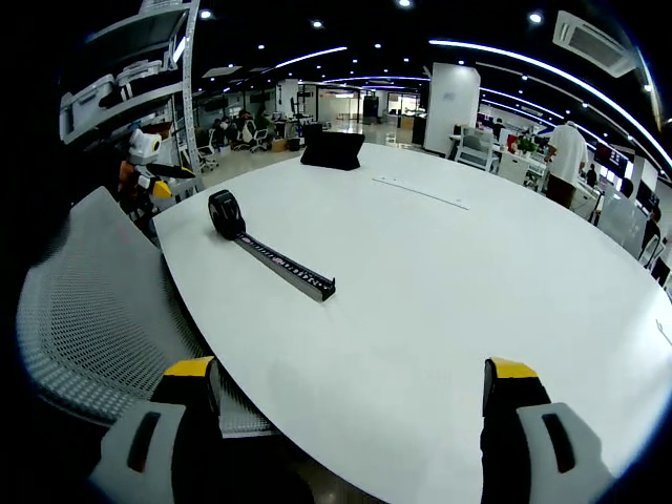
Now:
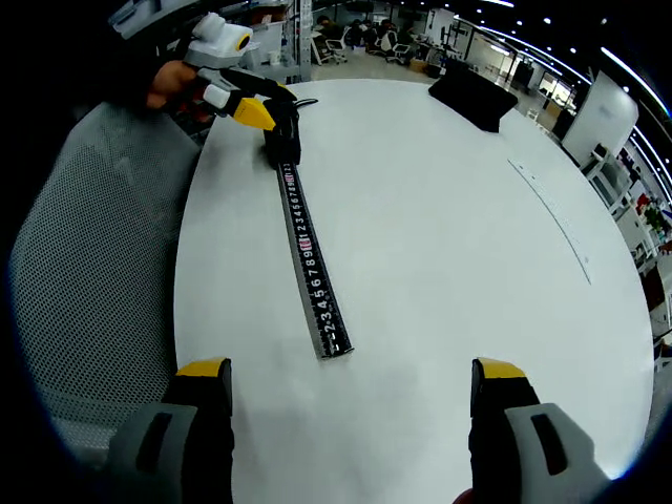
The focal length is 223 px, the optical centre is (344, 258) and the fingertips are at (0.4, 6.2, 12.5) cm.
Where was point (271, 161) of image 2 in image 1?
[226, 236]
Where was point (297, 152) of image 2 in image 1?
[243, 225]
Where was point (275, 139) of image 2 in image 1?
[222, 222]
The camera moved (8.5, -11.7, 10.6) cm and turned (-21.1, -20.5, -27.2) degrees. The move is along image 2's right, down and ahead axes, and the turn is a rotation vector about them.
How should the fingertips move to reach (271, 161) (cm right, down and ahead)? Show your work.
In image 1: (226, 236)
Lens distortion: too large to triangulate
Estimated depth ~ 26.6 cm
Right of the camera ~ -9.7 cm
Down from the camera ~ -12.9 cm
From the fingertips = (right, down, depth) - fingertips = (-9.7, -12.9, 26.6) - (0.4, 6.2, 12.5) = (-10.1, -19.1, 14.1) cm
Is that point where the fingertips would close? no
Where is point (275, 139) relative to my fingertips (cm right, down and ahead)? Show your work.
In image 1: (222, 222)
Lens distortion: large, but it mostly cancels out here
Without the rotation = (222, 222) rotated by (21.1, 20.5, 27.2) degrees = (349, 100)
Disparity in x = 349 - 275 = 74 px
Pixels from centre = 349 - 344 = 5 px
Depth = (focal length * move right - pixels from centre * move ahead) / disparity = (223 * 8.5 - 5 * 10.6) / 74 = (1895.5 - 53) / 74 = 1842.5 / 74 = 24.9 cm
Right of the camera ~ -8.9 cm
Down from the camera ~ -15.3 cm
From the fingertips = (right, down, depth) - fingertips = (-8.9, -15.3, 24.9) - (0.4, 6.2, 12.5) = (-9.3, -21.5, 12.4) cm
Is that point where the fingertips would close? no
